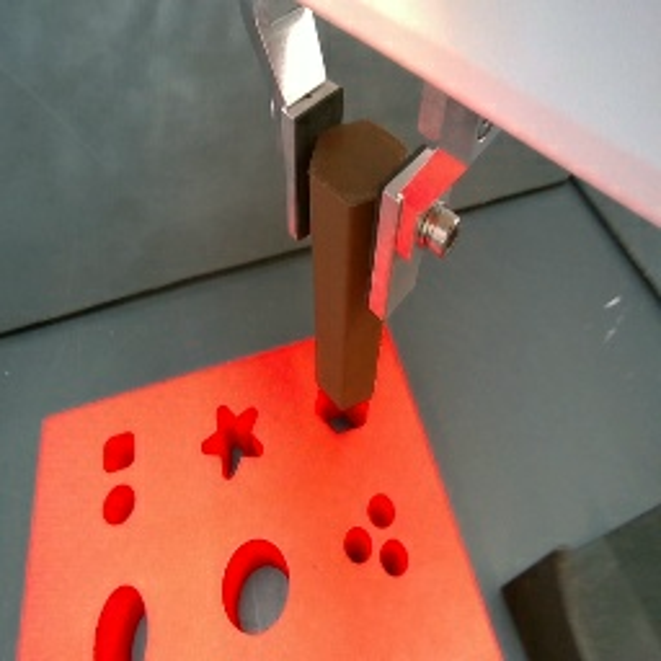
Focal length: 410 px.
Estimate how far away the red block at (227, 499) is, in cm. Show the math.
Real size ≈ 23.5 cm
Endpoints: (37, 499), (447, 499)
Size in the image = 447 - 37 = 410 px
Distance from the camera = focal length * real size / size in the image = 410 * 23.5 / 410 = 23.5 cm
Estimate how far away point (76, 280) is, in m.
0.339
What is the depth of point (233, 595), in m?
0.233
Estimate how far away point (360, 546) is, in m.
0.232
